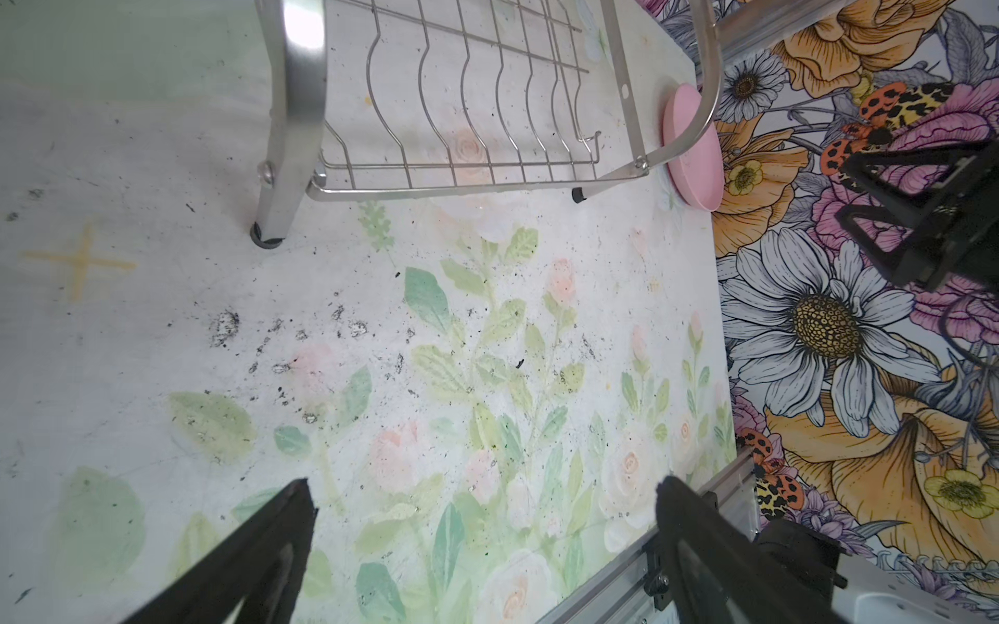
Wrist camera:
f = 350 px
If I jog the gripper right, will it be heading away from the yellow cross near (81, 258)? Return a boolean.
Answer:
True
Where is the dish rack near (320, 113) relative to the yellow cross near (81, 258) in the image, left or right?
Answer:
Right.
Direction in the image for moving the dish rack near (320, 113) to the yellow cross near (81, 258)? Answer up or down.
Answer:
Down.
